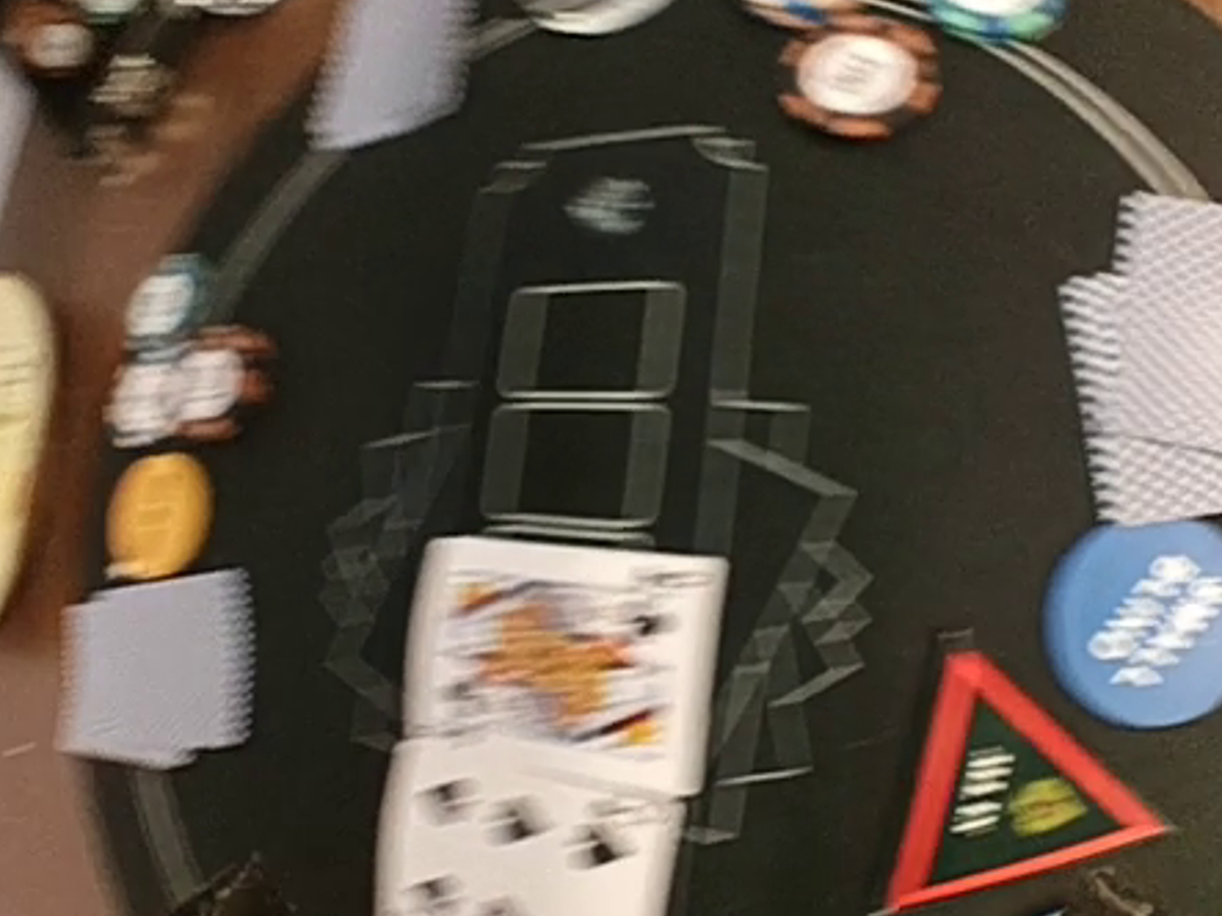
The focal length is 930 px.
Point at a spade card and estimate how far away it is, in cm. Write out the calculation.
Position in the image: (558, 649)
Edges: (548, 767), (575, 548)
Size in pixels = √((575 − 548)² + (767 − 548)²) = 221 px
Physical size ≈ 6.0 cm
Distance from the camera = focal length × physical size / size in pixels = 930 × 6.0 / 221 = 25.2 cm
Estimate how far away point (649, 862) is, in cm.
22.2
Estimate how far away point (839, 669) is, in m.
0.21
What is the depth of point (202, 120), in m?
0.37
